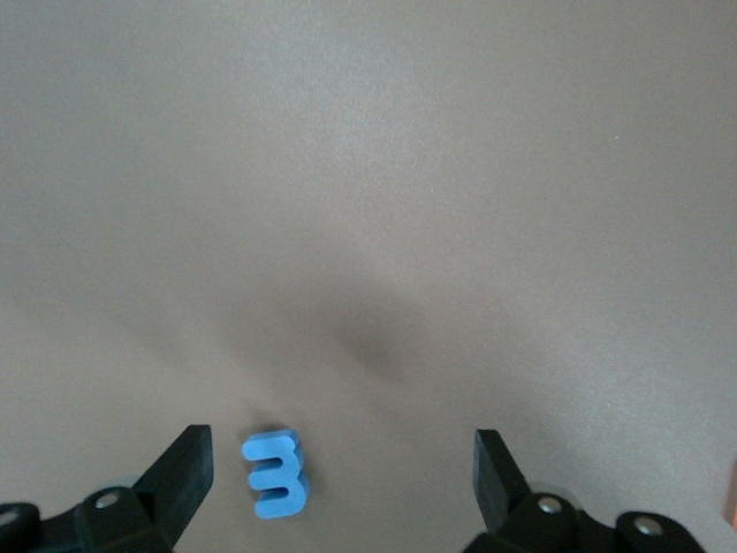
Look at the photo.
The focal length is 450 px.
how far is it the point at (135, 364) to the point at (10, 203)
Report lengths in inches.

3.6

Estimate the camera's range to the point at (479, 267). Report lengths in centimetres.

19.3

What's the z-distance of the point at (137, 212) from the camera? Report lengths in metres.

0.198

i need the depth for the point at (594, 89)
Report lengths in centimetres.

18.4

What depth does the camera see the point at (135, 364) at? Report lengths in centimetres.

20.4

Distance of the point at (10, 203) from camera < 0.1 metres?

No

